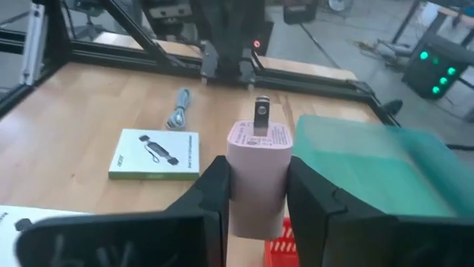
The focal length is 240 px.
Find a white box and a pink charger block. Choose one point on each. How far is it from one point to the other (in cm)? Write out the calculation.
White box: at (157, 154), depth ≈ 34.2 cm
Pink charger block: at (259, 154), depth ≈ 9.4 cm
Offset in the image plane ≈ 12.4 cm
Depth offset = 34.2 - 9.4 = 24.8 cm
Straight-line distance = √(offset in the image plane² + depth offset²) = √(12.4² + 24.8²) = 27.7 cm
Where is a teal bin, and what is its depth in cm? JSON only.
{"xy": [389, 163], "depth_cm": 44.2}
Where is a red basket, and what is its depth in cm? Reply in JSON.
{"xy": [280, 255], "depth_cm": 26.2}
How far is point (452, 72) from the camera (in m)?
2.876
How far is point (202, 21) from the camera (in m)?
0.264
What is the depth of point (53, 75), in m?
0.468
